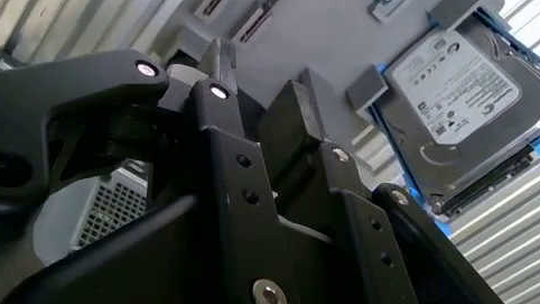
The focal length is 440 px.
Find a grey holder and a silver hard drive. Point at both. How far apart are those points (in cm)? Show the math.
Grey holder: at (304, 29), depth: about 36.7 cm
Silver hard drive: at (450, 98), depth: about 30.3 cm
Gap in the image plane: about 10.7 cm
Depth gap = 36.7 - 30.3 = 6.4 cm
Straight-line distance = sqrt(gap in the image plane^2 + depth gap^2) = sqrt(10.7^2 + 6.4^2) = 12.5 cm
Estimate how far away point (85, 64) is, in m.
0.094
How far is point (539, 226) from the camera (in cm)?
49.8
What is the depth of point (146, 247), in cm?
7.0
